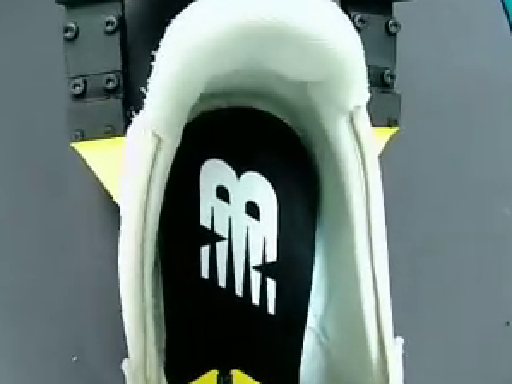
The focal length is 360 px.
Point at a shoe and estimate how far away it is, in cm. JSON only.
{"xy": [256, 273], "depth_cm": 13.6}
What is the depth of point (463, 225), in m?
0.181
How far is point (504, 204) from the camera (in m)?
0.182
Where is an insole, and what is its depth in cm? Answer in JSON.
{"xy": [240, 208], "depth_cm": 13.1}
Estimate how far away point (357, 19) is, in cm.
10.4
